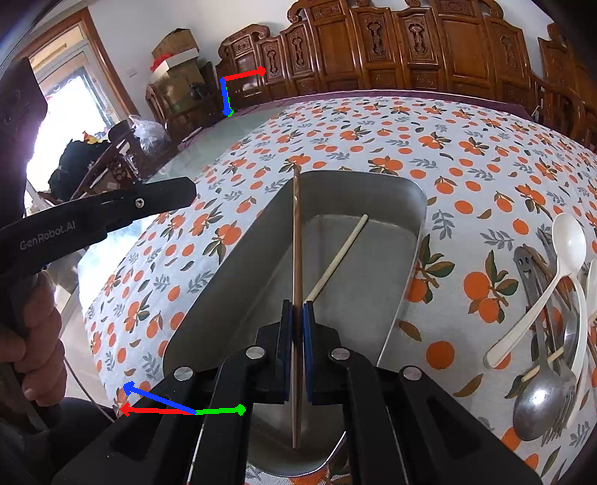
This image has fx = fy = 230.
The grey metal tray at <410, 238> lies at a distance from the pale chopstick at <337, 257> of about 6.8 cm.
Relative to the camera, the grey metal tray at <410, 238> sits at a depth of 18.5 cm.
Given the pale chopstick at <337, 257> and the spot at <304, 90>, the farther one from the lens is the spot at <304, 90>.
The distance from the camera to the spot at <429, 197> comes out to 21.2 cm.
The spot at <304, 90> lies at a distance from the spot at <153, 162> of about 114.9 cm.
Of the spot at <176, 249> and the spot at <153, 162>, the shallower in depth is the spot at <176, 249>.
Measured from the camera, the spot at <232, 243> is 26.2 cm away.
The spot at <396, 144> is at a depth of 29.7 cm.
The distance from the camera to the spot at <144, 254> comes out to 32.6 cm.
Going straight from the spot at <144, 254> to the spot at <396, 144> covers 44.0 cm.
